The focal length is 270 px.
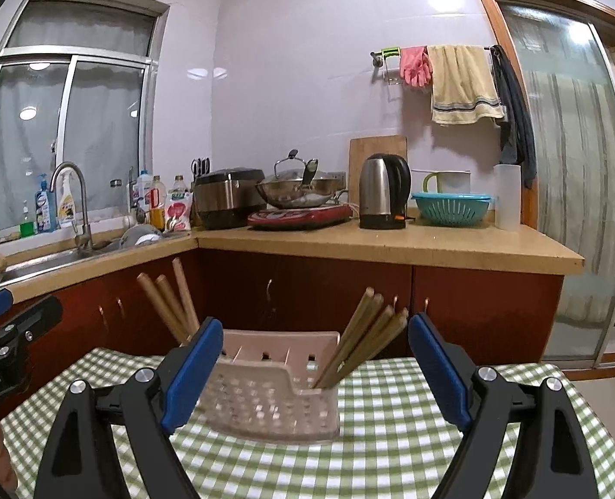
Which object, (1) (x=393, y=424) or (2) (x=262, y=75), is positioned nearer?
(1) (x=393, y=424)

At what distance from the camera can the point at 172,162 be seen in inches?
52.80

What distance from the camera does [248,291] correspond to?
0.824m

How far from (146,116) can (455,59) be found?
5.277ft

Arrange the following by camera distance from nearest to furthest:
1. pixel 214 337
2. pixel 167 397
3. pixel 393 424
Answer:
pixel 167 397
pixel 214 337
pixel 393 424

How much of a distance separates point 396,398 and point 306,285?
1.321 feet

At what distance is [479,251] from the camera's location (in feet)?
1.513

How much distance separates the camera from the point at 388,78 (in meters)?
0.959

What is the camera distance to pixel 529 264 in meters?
0.399

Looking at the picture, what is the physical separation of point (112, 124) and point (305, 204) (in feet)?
4.294

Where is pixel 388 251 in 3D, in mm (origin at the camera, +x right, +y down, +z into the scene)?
(176, 4, 559)

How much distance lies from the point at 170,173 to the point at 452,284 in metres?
1.472

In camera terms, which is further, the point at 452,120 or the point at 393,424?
the point at 452,120

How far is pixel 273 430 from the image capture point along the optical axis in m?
0.277

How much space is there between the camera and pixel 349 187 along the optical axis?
1133 mm

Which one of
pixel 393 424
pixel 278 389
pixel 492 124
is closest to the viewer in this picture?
pixel 278 389

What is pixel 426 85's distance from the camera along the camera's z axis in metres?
0.839

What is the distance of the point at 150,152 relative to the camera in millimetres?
1227

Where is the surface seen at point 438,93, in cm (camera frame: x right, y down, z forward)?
(50.6, -61.1, 81.2)

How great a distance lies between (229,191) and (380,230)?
58.9 centimetres

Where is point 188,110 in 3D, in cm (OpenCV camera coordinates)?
(-75.1, -86.5, 137.5)

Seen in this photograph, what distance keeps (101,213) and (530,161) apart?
1.936m

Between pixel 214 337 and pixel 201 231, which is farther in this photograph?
pixel 201 231
